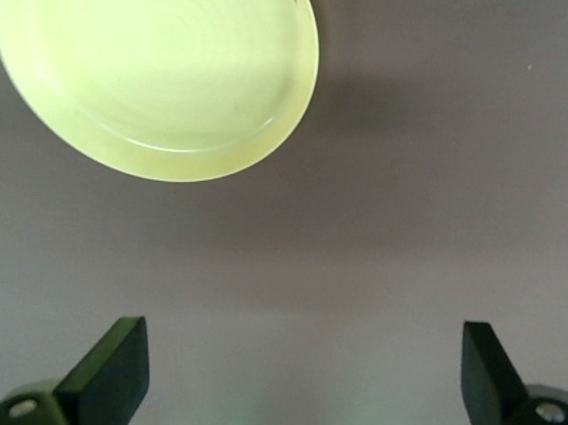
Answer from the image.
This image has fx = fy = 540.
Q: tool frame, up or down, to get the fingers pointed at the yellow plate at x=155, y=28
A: up
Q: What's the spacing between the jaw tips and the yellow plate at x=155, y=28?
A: 222 mm
